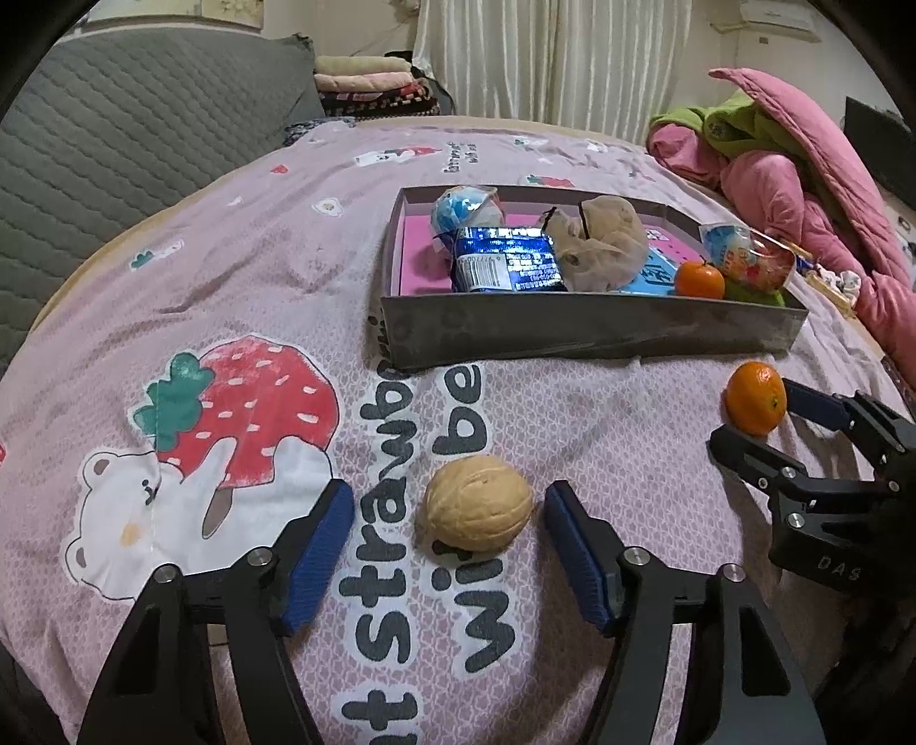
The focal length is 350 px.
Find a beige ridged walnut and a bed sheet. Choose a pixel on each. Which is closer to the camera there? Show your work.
Beige ridged walnut: pixel (478, 503), depth ≈ 9.7 cm
Bed sheet: pixel (229, 241), depth ≈ 27.1 cm
Depths: 9.7 < 27.1
Closer: beige ridged walnut
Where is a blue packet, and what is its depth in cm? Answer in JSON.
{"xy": [507, 261], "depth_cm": 16.5}
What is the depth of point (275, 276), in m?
0.236
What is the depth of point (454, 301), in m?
0.143
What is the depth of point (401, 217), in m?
0.277
